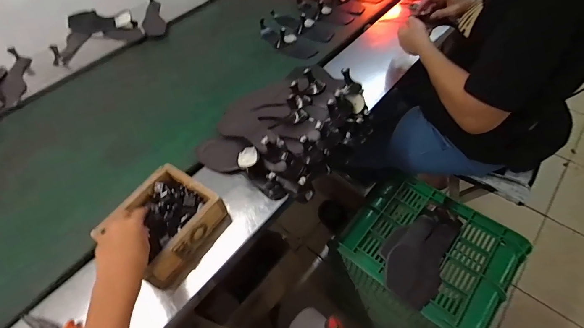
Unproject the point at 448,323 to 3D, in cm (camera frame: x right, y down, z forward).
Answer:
(34.1, 34.7, 67.3)

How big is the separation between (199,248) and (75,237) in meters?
0.307

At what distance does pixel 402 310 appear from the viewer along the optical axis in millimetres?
740

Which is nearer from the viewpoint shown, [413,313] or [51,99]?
[413,313]

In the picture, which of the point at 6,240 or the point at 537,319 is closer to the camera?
the point at 6,240

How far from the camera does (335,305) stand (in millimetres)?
1195

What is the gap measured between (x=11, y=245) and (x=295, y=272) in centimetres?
78.9

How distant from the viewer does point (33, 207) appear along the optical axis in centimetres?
69.0

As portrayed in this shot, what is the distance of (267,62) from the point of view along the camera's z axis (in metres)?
0.911

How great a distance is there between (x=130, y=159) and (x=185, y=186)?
22.1cm

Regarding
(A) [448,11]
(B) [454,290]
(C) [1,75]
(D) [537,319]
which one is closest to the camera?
(B) [454,290]

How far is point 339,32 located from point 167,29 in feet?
1.905

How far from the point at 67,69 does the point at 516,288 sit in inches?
72.47

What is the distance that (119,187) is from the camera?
69.8 cm

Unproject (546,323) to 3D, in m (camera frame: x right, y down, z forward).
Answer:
(1.015, 0.637, 1.234)

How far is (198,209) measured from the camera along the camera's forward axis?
0.570 meters

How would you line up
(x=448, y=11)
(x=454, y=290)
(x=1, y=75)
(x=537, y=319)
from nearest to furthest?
1. (x=454, y=290)
2. (x=448, y=11)
3. (x=1, y=75)
4. (x=537, y=319)

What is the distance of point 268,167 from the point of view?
632mm

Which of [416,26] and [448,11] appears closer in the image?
[416,26]

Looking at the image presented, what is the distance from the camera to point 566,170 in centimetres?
165.3

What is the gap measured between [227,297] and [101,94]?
29.90 inches

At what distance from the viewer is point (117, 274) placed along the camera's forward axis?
40.1cm

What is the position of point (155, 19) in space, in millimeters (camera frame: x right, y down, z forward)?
(-459, -487, 1040)
